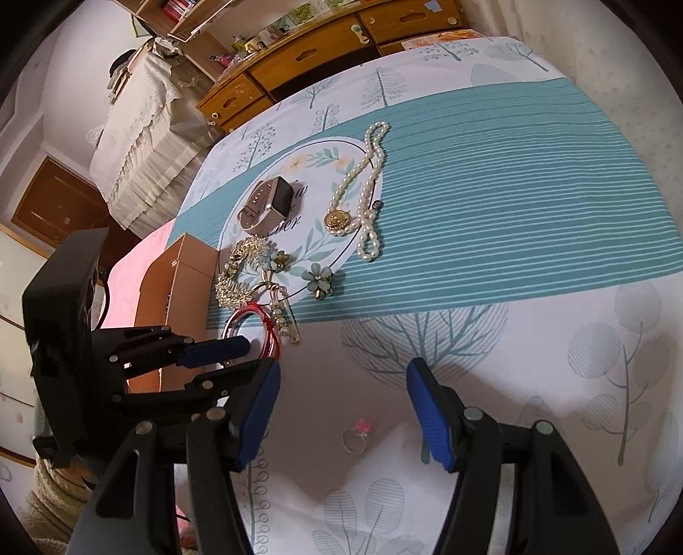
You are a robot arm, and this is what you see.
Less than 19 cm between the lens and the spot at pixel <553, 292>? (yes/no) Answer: Yes.
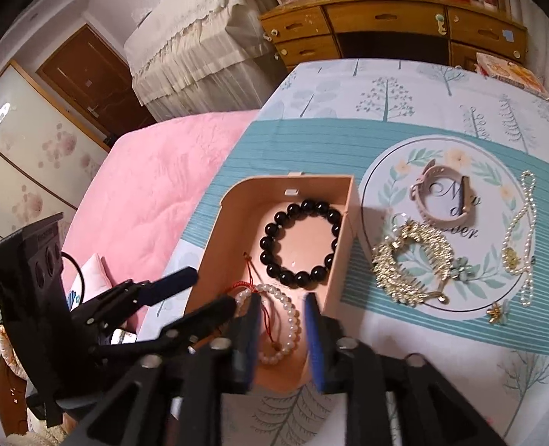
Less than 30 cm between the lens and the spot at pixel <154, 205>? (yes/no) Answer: No.
